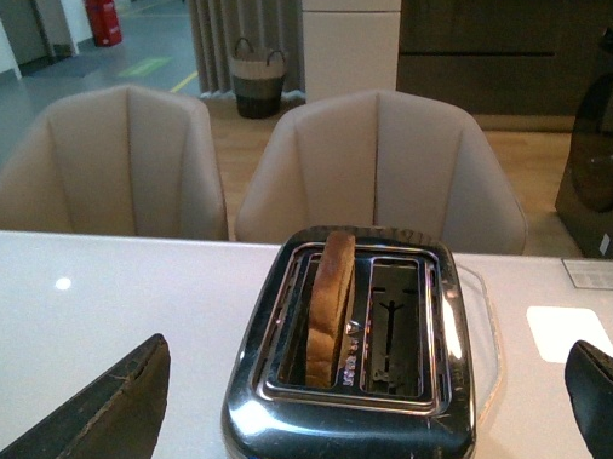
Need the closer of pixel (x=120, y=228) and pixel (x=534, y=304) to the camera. pixel (x=534, y=304)
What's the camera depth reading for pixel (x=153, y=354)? 9.2 cm
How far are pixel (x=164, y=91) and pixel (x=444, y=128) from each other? 54.6 cm
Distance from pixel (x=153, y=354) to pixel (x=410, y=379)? 25.5 cm
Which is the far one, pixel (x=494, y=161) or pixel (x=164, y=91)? pixel (x=164, y=91)
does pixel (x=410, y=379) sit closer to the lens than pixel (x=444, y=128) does yep
